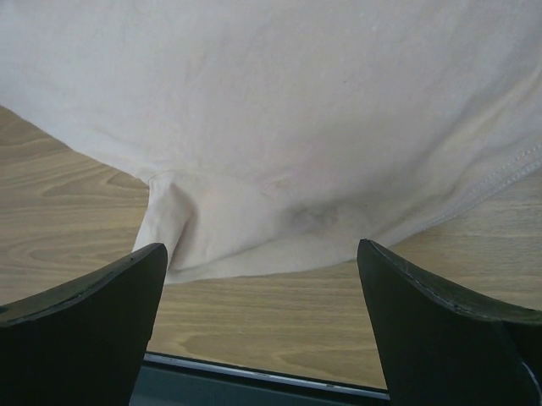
the point at (x=257, y=184) camera range = 249 mm
the point at (x=314, y=266) depth = 249 mm
depth reading for the point at (x=234, y=269) = 278 mm
the point at (x=314, y=266) → the point at (x=470, y=19) length = 178 mm
